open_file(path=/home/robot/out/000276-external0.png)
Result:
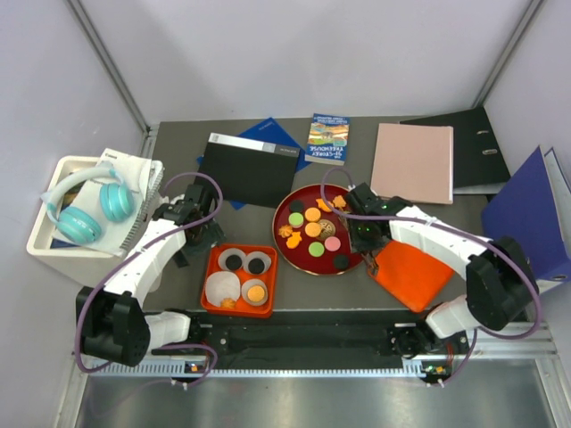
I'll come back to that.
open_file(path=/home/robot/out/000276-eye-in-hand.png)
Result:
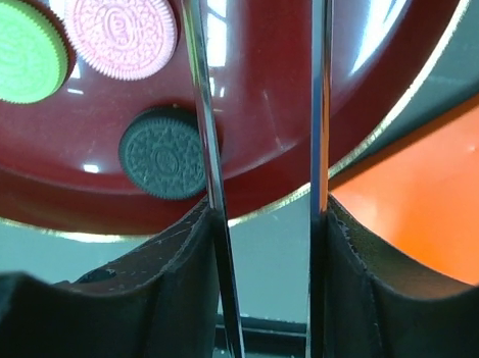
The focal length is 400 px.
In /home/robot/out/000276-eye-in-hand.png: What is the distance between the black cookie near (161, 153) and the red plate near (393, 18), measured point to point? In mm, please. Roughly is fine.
About 115mm.
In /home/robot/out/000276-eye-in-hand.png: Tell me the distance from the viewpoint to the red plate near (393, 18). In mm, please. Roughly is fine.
I'd say 158mm.
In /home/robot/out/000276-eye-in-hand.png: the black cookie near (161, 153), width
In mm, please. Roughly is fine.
Close to 39mm.
